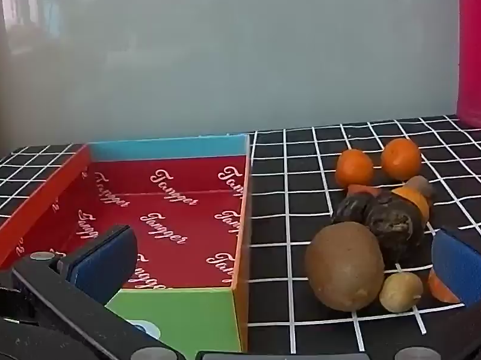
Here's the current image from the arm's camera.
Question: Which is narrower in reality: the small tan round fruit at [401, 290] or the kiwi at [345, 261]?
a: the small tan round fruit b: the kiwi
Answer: a

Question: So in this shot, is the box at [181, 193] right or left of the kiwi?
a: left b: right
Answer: a

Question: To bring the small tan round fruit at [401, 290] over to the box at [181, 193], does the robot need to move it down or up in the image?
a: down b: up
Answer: b

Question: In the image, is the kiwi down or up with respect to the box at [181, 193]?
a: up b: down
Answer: b

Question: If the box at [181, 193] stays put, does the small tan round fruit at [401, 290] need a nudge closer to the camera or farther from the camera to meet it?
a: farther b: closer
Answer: a

